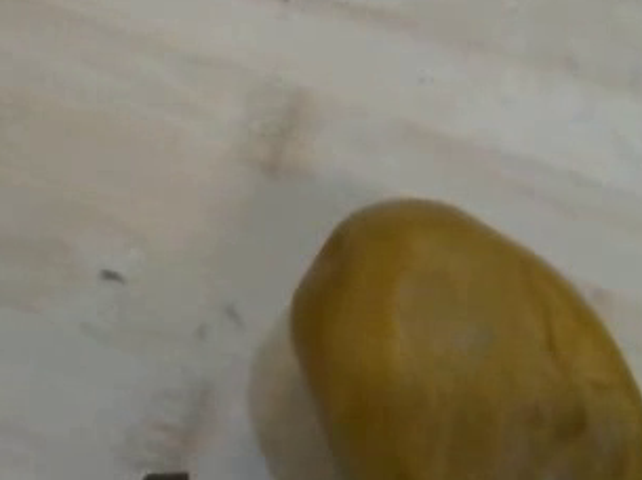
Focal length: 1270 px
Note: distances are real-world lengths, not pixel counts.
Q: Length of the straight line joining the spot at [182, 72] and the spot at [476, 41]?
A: Straight line: 0.069 m.
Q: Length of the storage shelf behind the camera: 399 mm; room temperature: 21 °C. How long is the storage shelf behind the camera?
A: The storage shelf behind the camera is 399 mm long.
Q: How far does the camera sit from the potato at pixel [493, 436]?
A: 0.214 m from the camera.
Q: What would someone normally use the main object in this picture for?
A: It looks like a potato, which is normally cooked and eaten as food.
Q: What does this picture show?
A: A smooth, yellowish-brown object that looks like a potato rests on a pale, whitish surface with a few faint marks and dark specks.
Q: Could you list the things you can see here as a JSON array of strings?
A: ["yellowish-brown potato-like object", "pale whitish surface", "small dark speck", "dark object at the bottom edge"]
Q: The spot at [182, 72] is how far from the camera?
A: It's roughly 0.295 m from the lens.
